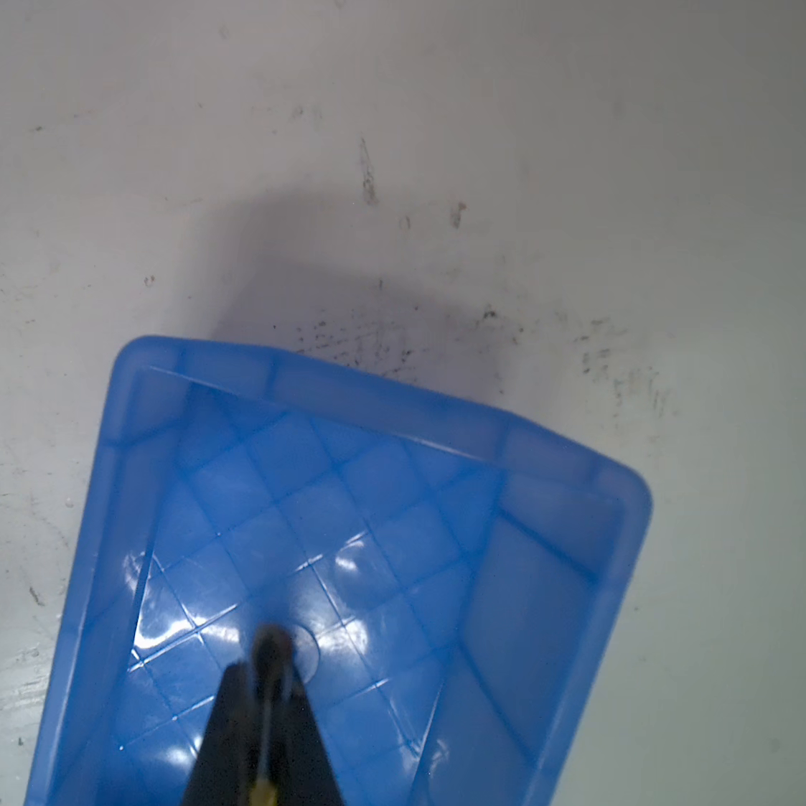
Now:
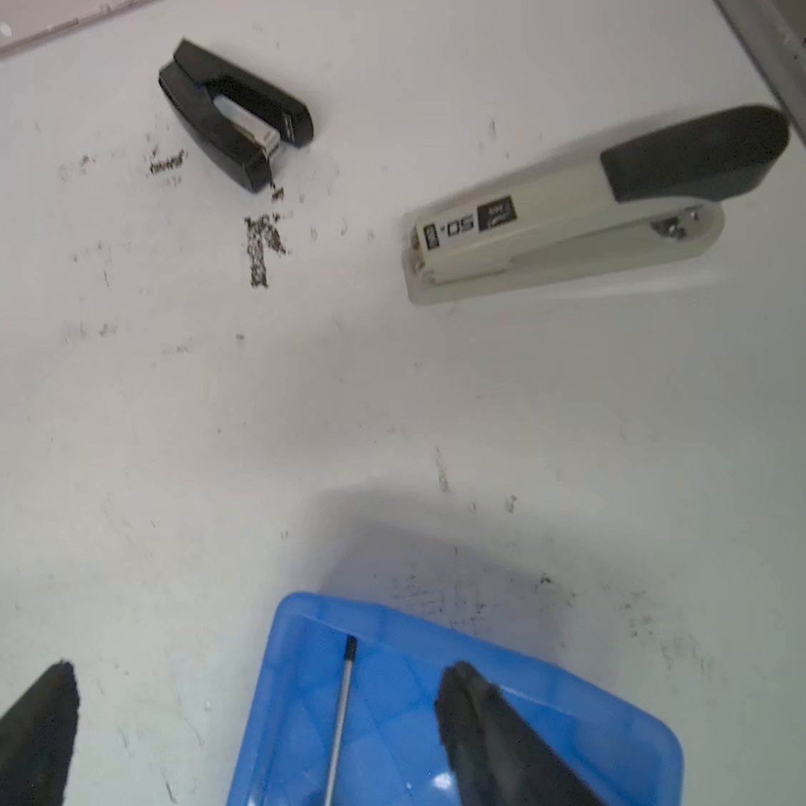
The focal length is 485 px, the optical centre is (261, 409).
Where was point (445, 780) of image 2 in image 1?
[357, 548]
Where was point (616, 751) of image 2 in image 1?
[558, 502]
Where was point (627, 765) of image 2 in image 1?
[572, 516]
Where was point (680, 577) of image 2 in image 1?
[654, 298]
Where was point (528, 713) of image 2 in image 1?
[453, 470]
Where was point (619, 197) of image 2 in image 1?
out of view
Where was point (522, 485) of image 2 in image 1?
[475, 187]
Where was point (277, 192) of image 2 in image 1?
out of view
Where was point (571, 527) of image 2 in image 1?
[532, 243]
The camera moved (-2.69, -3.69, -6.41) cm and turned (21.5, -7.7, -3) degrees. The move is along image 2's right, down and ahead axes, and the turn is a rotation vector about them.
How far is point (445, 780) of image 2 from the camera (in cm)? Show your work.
Same point in image 1: (357, 548)
Lens distortion: small, but non-square pixels can throw off triangulation
Depth ≈ 20.4 cm
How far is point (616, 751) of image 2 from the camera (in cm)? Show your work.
Same point in image 1: (558, 502)
Lens distortion: small, but non-square pixels can throw off triangulation
Depth ≈ 16.9 cm
